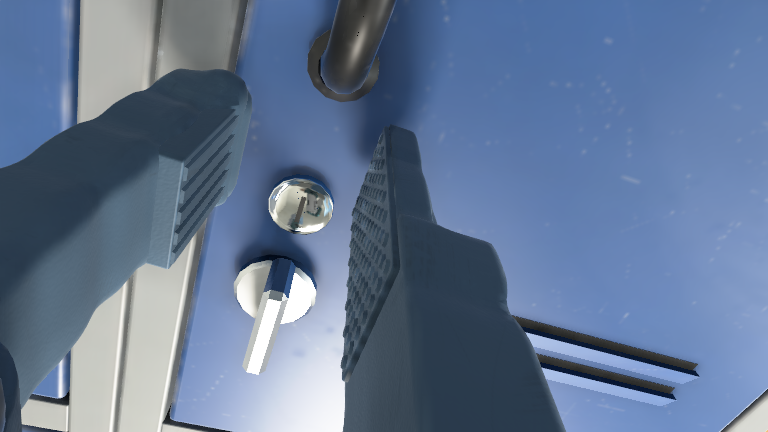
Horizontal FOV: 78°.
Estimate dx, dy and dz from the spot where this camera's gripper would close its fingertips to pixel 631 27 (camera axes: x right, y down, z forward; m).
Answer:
(0.076, -0.039, -0.010)

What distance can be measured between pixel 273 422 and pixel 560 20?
0.20 metres

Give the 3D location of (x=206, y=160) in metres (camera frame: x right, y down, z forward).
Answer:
(-0.039, -0.012, 0.103)

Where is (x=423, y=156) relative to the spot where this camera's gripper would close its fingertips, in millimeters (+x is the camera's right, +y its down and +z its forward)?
(18, -5, 9)

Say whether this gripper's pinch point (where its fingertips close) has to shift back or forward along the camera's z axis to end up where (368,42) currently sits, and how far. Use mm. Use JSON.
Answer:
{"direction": "back", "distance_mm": 49}

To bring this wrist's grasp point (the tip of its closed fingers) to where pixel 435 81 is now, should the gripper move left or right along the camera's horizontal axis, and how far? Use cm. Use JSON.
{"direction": "right", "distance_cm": 2.1}

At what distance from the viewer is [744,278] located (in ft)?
0.60

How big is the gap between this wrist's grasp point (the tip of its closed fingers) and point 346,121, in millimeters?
16

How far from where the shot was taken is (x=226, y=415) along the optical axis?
0.21 metres

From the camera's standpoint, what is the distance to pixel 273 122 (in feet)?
0.48

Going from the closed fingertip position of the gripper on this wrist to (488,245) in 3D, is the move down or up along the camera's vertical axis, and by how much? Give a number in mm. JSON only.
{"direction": "down", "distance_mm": 20}

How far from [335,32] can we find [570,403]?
0.20 metres

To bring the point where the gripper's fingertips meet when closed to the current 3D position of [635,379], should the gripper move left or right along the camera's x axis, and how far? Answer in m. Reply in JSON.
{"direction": "right", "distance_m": 0.117}

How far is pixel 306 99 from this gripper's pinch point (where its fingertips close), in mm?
27

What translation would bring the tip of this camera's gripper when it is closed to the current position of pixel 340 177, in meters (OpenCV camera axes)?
(-0.009, 0.002, 0.012)

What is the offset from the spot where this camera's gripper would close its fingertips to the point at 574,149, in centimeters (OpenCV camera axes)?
(6.7, -0.7, 0.9)

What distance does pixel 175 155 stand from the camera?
8.8cm

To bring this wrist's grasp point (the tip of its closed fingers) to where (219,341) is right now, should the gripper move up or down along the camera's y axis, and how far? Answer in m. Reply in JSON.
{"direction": "down", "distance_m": 0.065}

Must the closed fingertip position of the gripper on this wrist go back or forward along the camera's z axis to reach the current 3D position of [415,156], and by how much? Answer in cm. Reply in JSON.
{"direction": "back", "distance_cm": 2.3}

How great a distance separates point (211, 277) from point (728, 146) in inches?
7.19
